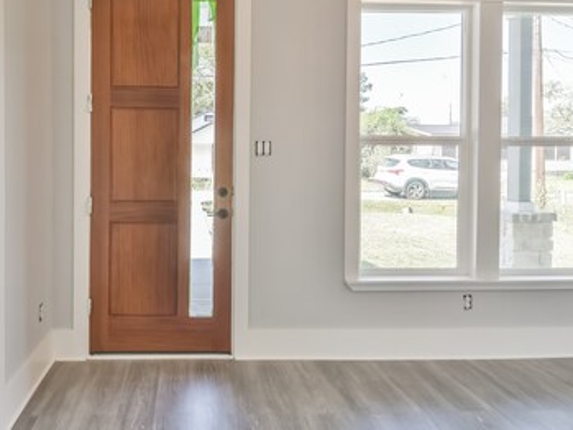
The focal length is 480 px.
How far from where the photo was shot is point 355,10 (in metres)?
3.05

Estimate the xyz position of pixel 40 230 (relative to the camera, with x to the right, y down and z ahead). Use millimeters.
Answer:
(-1398, 92, 2556)

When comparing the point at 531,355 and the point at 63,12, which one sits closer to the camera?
the point at 63,12

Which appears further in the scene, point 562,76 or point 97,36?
point 562,76

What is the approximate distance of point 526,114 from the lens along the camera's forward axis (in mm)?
3492

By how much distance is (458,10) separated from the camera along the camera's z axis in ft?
10.9

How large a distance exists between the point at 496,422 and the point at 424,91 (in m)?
1.93

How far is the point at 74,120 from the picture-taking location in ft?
9.14

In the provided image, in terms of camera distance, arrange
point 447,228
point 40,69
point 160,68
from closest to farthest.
point 40,69, point 160,68, point 447,228

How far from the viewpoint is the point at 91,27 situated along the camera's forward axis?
2.75 meters

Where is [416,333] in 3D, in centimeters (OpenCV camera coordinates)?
(79, 74, 341)

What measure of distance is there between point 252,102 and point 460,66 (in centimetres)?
141

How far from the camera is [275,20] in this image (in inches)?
117

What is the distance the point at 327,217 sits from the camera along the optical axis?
10.5 feet

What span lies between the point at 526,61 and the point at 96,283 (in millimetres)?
3168

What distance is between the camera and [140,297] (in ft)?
10.0

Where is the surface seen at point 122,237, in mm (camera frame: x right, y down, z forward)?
(-1061, 141, 2991)

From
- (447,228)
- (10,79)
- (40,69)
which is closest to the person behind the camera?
(10,79)

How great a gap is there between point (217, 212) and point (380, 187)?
109cm

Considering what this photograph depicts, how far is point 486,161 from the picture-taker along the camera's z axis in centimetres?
338

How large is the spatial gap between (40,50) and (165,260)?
1.49 m

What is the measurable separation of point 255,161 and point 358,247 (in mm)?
853

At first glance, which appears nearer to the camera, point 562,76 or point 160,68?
point 160,68
